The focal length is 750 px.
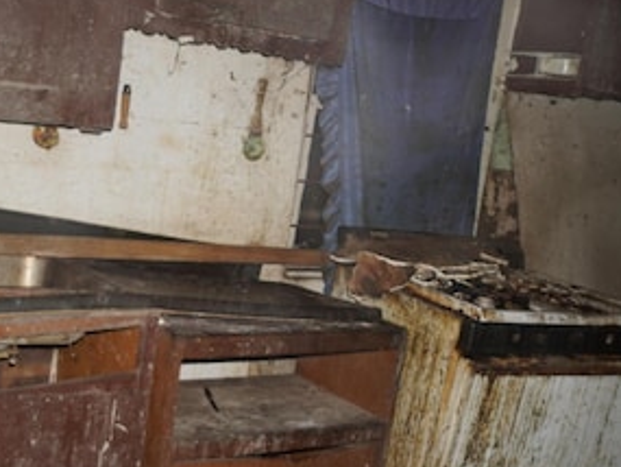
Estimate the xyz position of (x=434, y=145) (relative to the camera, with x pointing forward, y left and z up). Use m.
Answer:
(4.19, -0.62, 0.45)

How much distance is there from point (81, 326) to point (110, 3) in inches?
53.8

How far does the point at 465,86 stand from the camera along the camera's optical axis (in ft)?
13.9

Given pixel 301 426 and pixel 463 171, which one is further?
pixel 463 171

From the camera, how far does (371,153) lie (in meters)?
3.97

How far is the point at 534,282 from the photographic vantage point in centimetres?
389

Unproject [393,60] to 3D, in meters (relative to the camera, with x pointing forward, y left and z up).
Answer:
(3.97, -0.39, 0.86)

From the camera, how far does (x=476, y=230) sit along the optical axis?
4637 mm

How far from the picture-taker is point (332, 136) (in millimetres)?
3858

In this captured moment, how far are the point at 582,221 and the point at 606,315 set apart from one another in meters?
1.92

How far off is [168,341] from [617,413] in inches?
80.0

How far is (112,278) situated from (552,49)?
117 inches

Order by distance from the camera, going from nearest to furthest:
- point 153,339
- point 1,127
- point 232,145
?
point 153,339 < point 1,127 < point 232,145

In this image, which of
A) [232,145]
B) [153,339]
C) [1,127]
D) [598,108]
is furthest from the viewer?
[598,108]

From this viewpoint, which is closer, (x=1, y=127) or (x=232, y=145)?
(x=1, y=127)

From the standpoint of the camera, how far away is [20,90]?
283 cm

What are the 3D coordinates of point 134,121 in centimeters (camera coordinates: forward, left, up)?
(347, 83, 53)

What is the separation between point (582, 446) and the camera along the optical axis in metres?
3.39

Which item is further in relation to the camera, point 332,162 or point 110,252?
point 332,162

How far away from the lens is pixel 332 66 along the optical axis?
3717mm

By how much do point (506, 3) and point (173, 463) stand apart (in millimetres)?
3269

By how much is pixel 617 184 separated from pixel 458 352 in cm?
264

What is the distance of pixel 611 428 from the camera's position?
345 centimetres
